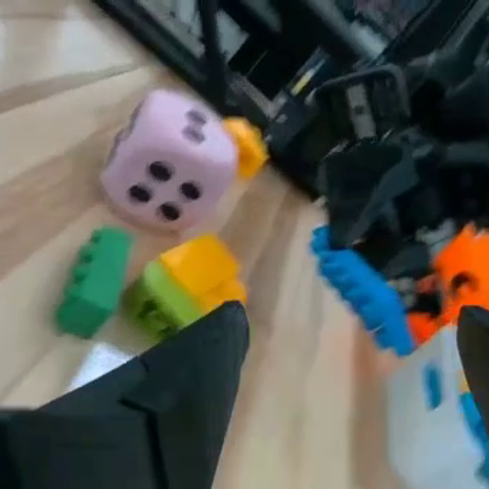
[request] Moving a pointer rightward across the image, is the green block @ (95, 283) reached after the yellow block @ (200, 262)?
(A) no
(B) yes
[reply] A
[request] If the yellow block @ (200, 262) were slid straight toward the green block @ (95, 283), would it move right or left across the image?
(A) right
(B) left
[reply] B
